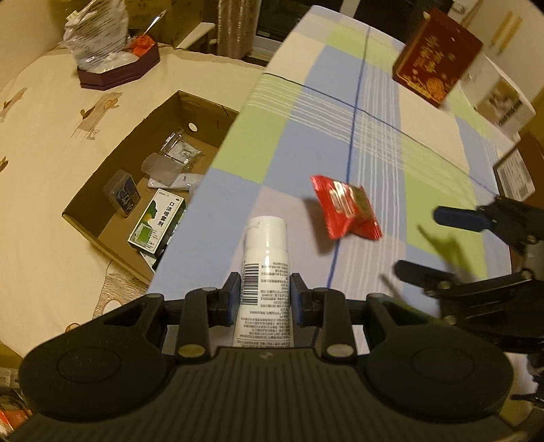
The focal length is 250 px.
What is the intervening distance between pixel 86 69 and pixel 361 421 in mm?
960

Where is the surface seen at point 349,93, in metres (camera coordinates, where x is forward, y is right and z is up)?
(0.310, 0.116, 0.173)

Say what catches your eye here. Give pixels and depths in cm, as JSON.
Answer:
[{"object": "green-and-white box", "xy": [157, 226], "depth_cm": 40.1}]

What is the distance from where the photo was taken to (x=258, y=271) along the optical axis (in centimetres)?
14.4

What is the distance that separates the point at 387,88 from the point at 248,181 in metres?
0.311

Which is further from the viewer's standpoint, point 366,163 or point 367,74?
point 367,74

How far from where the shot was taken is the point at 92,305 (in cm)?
36.5

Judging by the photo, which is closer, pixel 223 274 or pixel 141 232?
pixel 223 274

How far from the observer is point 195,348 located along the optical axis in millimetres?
61

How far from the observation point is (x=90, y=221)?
1.244 feet

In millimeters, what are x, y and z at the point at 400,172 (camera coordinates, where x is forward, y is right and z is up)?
(261, 154, 51)

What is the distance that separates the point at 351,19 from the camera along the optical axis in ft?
1.610

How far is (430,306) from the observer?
189mm

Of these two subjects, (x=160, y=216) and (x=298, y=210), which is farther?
(x=160, y=216)

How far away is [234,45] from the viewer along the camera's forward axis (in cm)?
129.5

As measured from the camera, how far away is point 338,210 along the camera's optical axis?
0.178 meters

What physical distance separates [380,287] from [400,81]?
377mm

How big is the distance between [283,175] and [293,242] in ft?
0.210
